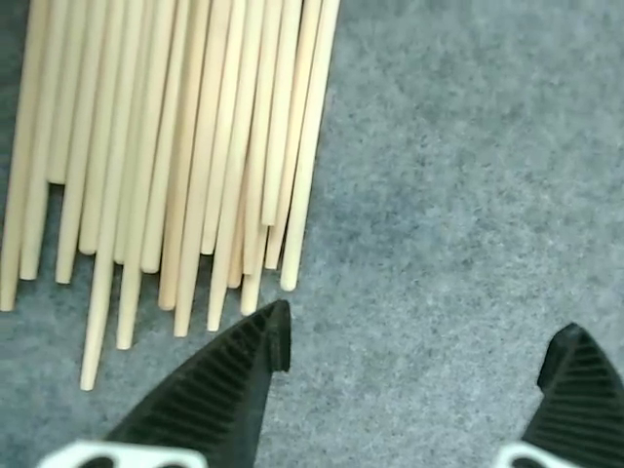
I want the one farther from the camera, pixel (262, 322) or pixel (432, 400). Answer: Pixel (432, 400), I'd say.
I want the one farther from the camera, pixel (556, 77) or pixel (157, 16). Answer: Pixel (556, 77), I'd say.
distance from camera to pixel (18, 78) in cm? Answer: Maybe 14.1 centimetres.
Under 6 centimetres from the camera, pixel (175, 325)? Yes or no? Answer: no
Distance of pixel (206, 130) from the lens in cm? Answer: Roughly 14.0 centimetres.
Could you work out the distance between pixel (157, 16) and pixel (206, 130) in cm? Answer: About 3.7 centimetres, straight-line.
